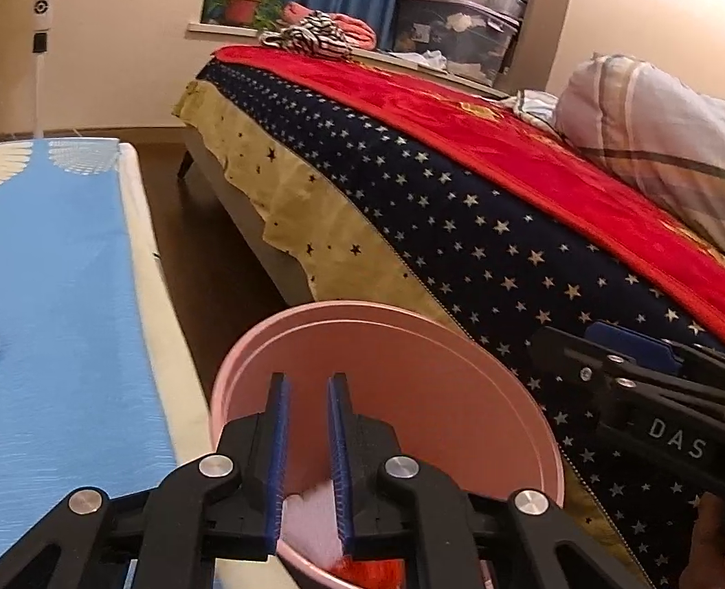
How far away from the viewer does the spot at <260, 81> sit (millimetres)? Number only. 704
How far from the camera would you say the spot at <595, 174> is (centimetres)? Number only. 55.8
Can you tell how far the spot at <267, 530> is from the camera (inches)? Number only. 2.5
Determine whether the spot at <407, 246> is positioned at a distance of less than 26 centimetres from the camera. Nope.
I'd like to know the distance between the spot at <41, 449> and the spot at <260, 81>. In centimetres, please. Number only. 73.0
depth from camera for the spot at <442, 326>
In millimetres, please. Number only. 369
